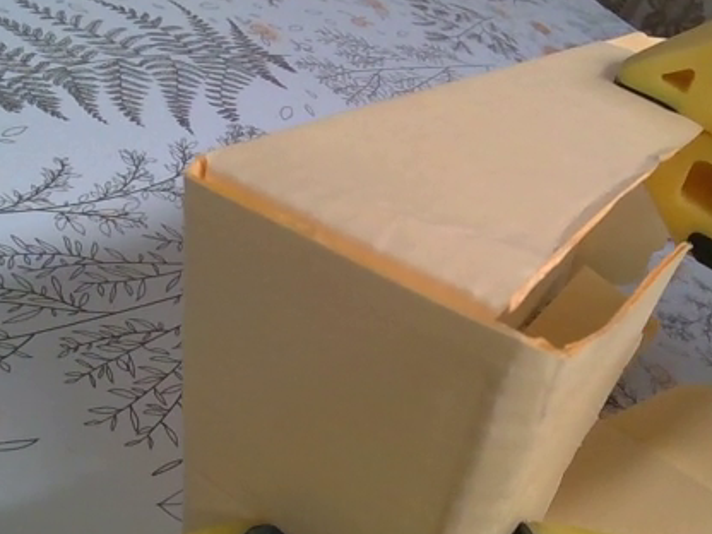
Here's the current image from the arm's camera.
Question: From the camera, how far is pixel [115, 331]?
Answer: 17.6 centimetres

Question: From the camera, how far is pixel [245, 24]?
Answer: 34.2 centimetres

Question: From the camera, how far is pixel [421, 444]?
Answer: 7.0 centimetres

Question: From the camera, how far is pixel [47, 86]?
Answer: 24.4 centimetres

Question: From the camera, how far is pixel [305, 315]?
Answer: 7.2 centimetres

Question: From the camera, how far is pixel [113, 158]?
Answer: 22.8 centimetres

